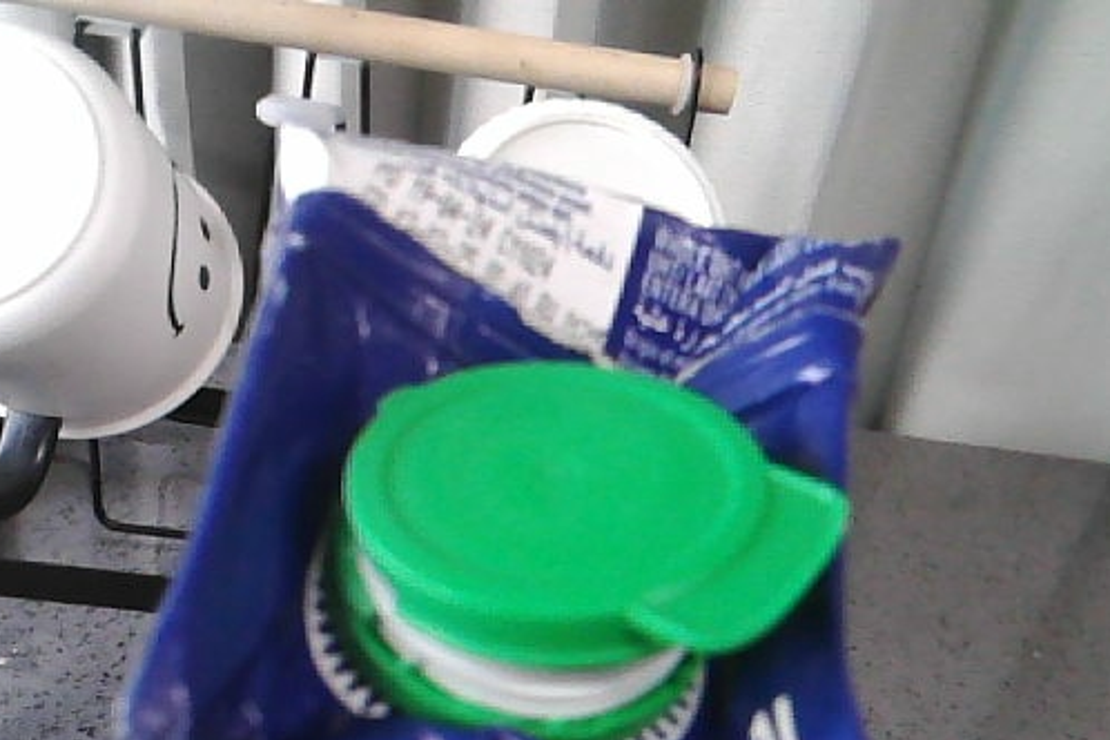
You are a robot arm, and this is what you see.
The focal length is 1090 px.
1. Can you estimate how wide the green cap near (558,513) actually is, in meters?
Maybe 0.032 m.
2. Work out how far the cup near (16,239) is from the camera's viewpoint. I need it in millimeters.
The camera is 258 mm from the cup near (16,239).
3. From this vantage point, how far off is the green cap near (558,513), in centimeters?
6.9 cm, roughly.
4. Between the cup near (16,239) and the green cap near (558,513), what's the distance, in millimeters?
Somewhere around 233 mm.
